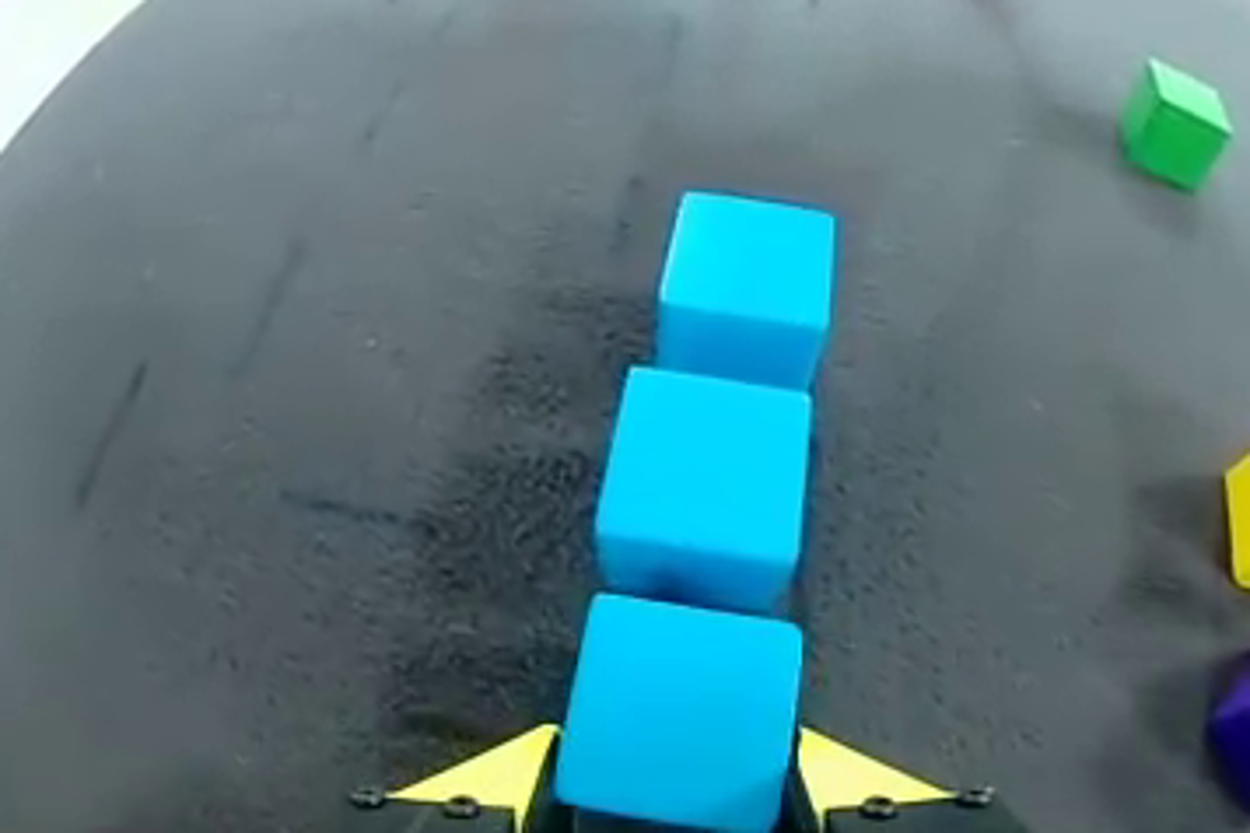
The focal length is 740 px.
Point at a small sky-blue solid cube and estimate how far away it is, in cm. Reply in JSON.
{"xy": [747, 299], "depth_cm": 12.7}
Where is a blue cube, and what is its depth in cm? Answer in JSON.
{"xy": [684, 694], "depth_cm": 9.1}
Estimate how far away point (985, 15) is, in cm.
24.3
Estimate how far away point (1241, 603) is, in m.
0.132
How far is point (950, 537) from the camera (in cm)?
14.0
